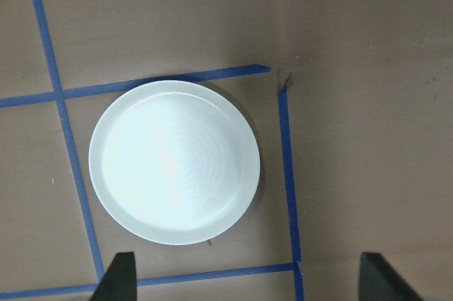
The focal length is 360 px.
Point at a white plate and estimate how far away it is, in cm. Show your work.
Position in the image: (174, 155)
Edges: (97, 124), (251, 200)
Apparent span = sqrt((251 - 97)^2 + (200 - 124)^2) = 172 px
Real span ≈ 16.6 cm
Depth = focal length * real span / apparent span = 360 * 16.6 / 172 = 34.7 cm
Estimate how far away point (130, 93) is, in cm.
34.2
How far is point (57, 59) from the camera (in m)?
0.34
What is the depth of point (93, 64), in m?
0.34
